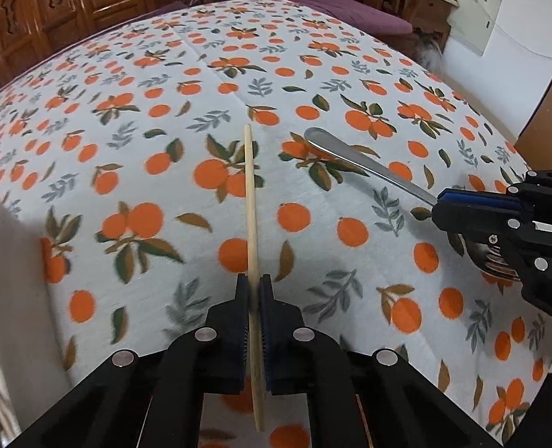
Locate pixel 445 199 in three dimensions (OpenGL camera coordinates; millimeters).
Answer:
(94, 13, -125)

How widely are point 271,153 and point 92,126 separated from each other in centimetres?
17.9

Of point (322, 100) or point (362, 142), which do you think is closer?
point (362, 142)

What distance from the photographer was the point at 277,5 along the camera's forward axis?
42.4 cm

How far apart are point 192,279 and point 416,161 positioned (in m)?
0.19

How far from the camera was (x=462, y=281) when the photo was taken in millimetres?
144

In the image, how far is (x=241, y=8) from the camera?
0.41m

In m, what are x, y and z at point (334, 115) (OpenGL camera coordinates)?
(0.053, 0.094, -0.217)

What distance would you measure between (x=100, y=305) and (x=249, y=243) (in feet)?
0.31

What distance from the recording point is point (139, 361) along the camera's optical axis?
0.213ft

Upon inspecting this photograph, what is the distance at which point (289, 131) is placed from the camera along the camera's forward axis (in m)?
0.20

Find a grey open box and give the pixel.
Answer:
(16, 268)

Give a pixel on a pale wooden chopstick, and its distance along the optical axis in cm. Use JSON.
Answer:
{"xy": [251, 199], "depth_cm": 16.6}

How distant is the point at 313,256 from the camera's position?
0.490 ft

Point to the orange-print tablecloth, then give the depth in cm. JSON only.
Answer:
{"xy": [151, 129], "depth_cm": 19.7}

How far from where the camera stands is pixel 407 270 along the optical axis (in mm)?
147

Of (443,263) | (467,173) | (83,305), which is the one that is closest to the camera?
(83,305)

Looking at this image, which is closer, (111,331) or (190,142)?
(111,331)

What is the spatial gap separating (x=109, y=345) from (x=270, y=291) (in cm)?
9.6

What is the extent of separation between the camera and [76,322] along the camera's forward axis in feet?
0.38

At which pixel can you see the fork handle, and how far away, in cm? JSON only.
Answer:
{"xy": [366, 165], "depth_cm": 17.3}
